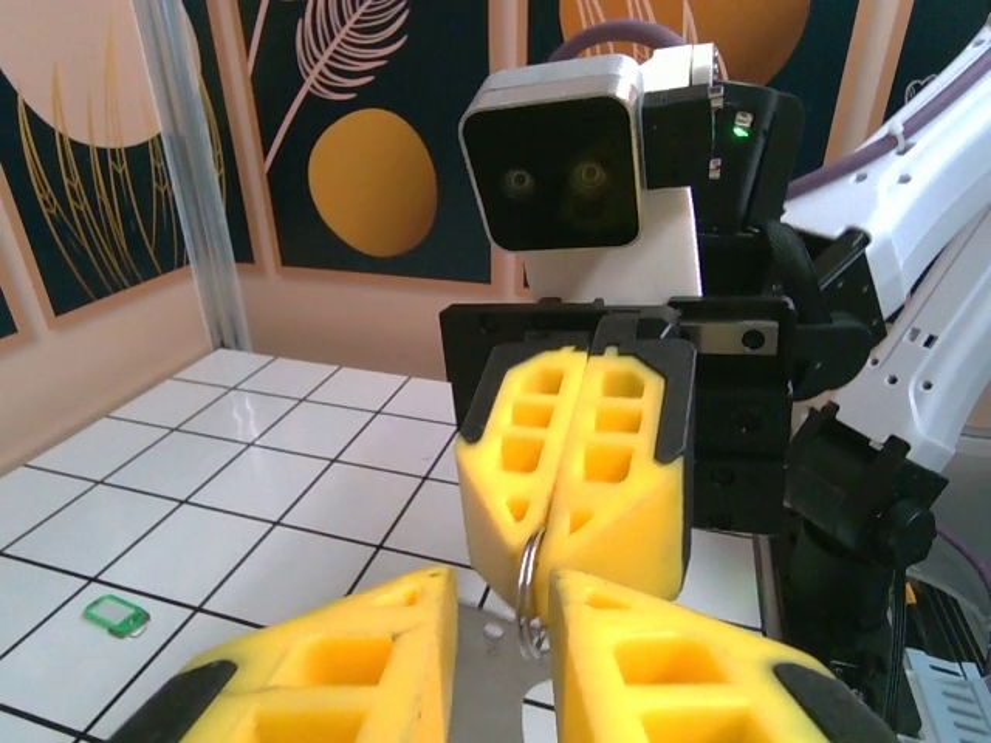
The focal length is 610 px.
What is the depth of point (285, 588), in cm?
46.9
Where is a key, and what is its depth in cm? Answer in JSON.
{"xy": [116, 616], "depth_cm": 44.1}
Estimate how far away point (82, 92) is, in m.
0.672
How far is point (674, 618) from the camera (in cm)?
7.4
